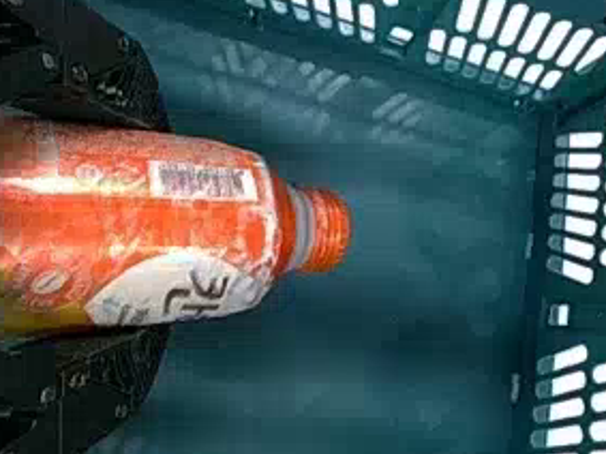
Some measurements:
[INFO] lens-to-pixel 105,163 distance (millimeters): 150
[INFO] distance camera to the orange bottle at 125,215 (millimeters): 147
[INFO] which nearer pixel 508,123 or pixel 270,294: pixel 270,294
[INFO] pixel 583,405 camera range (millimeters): 228
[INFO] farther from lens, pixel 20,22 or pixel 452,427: pixel 452,427
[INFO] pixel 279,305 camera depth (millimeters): 261
